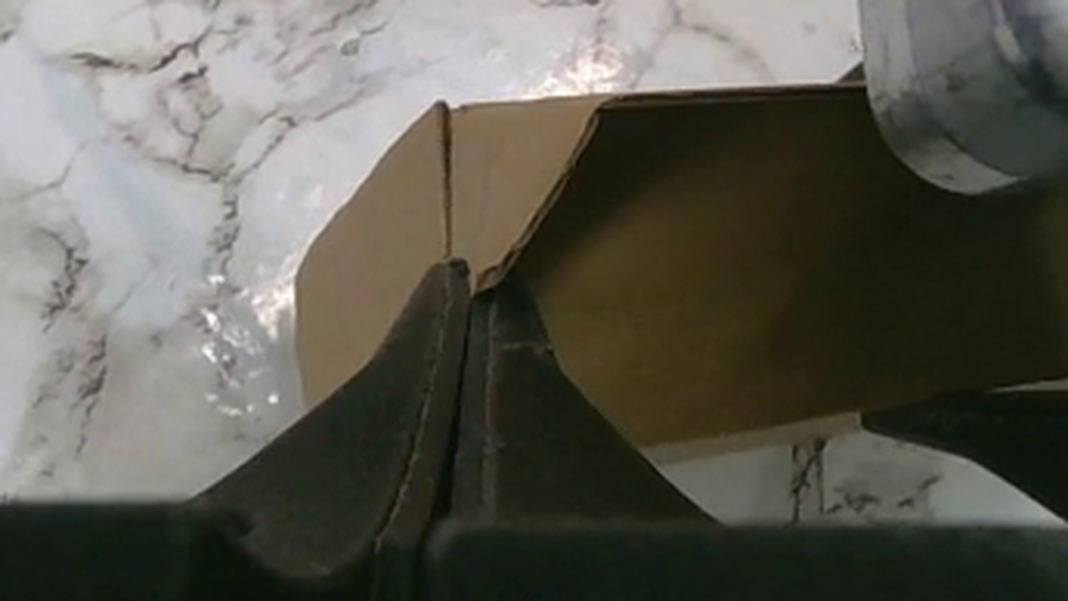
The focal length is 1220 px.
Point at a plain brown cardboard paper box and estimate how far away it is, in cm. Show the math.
Pixel: (738, 264)
Opposite edges: (715, 94), (730, 441)
Size in pixels = √((730 - 715)² + (441 - 94)²) = 347 px
Real size ≈ 5.1 cm
Depth = focal length · real size / size in pixels = 1220 · 5.1 / 347 = 17.9 cm
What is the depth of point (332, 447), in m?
0.09
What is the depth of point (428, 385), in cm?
10.4
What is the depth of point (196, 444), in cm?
25.0
